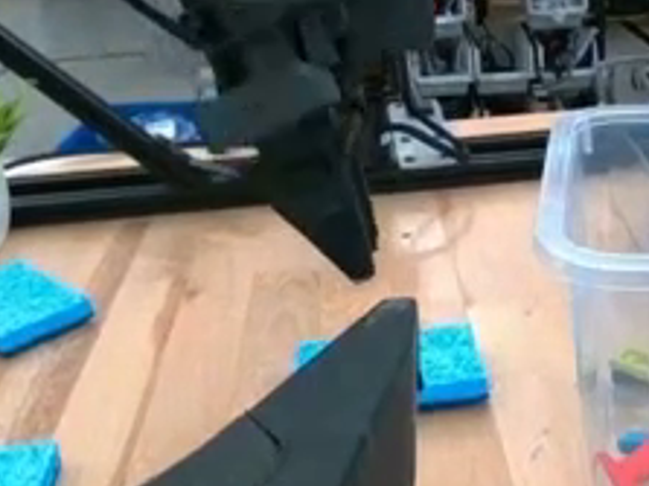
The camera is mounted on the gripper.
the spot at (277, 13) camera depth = 39.7 centimetres
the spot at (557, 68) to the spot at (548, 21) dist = 13.2 centimetres
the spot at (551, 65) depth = 238.0 centimetres
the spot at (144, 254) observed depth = 73.7 centimetres
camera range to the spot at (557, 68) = 237.8 centimetres
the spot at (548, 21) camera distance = 231.0 centimetres
